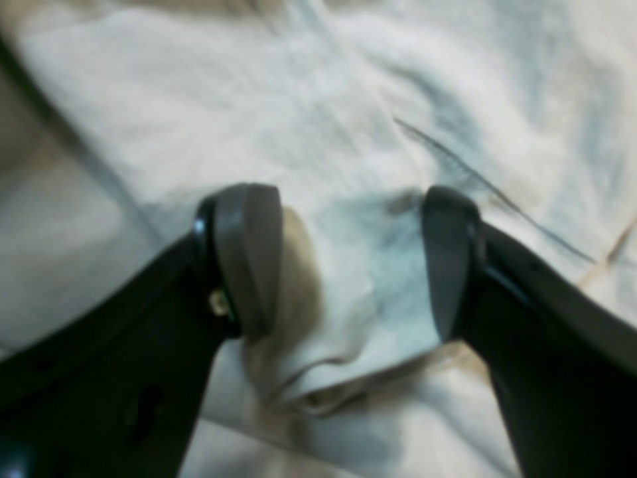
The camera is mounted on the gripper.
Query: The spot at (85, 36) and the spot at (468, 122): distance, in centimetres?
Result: 11.6cm
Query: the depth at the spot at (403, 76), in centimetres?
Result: 11.0cm
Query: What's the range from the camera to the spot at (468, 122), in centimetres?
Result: 10.6cm
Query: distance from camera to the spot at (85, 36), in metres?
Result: 0.113m
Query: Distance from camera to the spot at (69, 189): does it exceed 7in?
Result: No
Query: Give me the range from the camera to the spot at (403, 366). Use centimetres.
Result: 10.6cm
